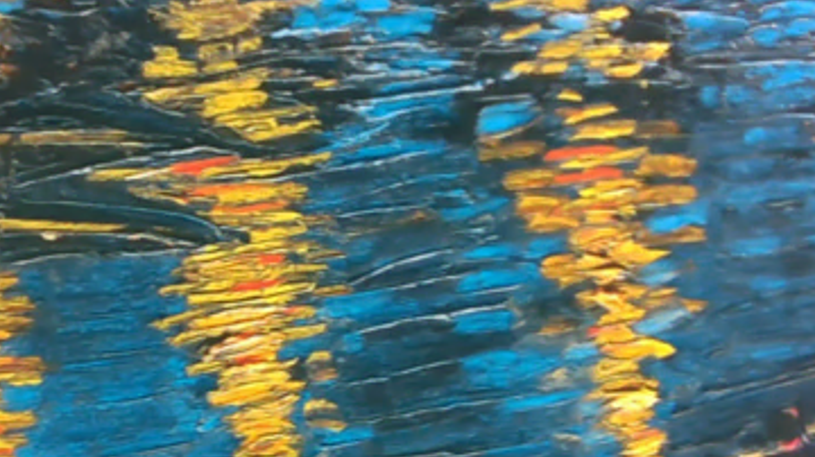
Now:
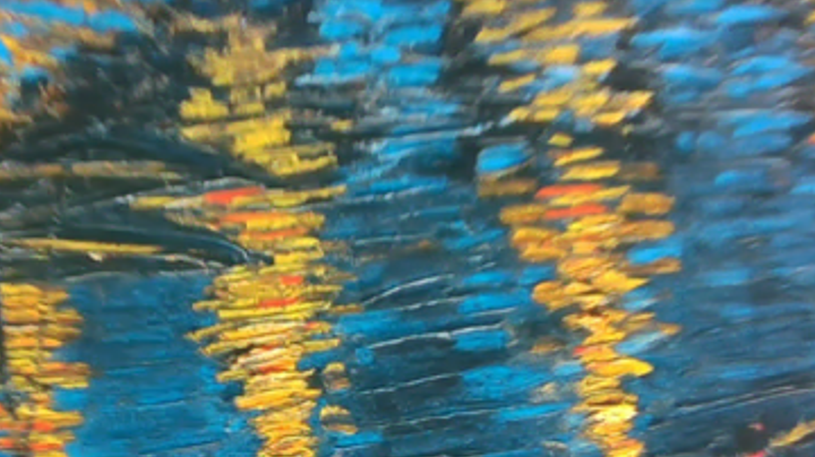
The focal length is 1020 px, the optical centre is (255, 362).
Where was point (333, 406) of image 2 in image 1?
[319, 399]
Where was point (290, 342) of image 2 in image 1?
[270, 329]
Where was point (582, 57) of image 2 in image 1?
[593, 4]
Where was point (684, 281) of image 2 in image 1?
[710, 251]
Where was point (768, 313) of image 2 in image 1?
[803, 285]
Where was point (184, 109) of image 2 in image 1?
[147, 69]
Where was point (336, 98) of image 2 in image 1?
[318, 54]
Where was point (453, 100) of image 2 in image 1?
[450, 54]
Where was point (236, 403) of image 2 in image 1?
[209, 399]
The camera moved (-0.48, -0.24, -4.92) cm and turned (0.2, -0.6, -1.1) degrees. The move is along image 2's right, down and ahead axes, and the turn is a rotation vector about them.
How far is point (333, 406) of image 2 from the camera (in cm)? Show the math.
Same point in image 1: (319, 399)
Lens distortion: small
Corrected for the turn = (319, 399) rotated by (-0.2, 0.6, 1.1) degrees = (329, 404)
Shift in x = 329 - 333 = -4 px, too small to triangulate
Depth by eye ~ 44.8 cm
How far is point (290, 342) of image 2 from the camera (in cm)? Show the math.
Same point in image 1: (270, 329)
Lens distortion: small
Corrected for the turn = (270, 329) rotated by (-0.2, 0.6, 1.1) degrees = (281, 333)
Shift in x = 281 - 290 = -9 px, too small to triangulate
Depth by eye ~ 44.7 cm
